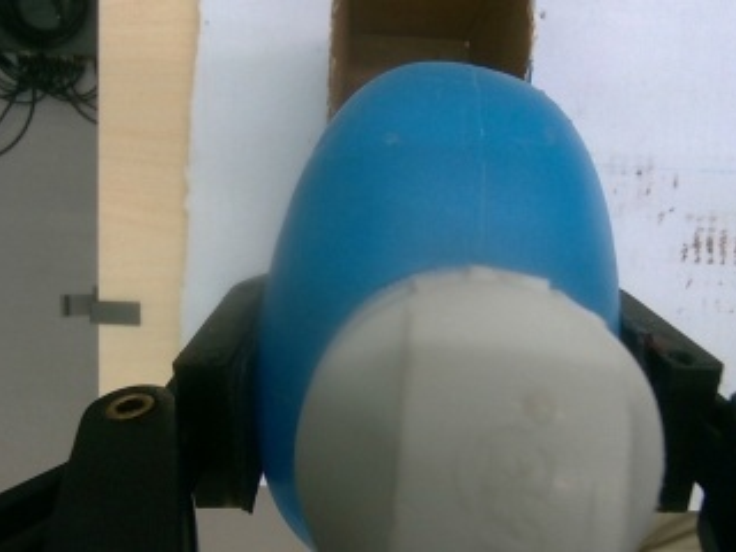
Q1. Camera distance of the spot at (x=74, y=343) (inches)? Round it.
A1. about 40 in

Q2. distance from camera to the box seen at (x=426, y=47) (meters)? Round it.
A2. about 0.39 m

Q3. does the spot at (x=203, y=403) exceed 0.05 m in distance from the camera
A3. yes

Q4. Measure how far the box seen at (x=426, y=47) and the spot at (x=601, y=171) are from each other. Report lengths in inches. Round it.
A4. about 7 in

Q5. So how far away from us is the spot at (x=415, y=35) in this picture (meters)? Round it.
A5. about 0.39 m

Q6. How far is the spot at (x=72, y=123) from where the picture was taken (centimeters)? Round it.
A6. about 97 cm

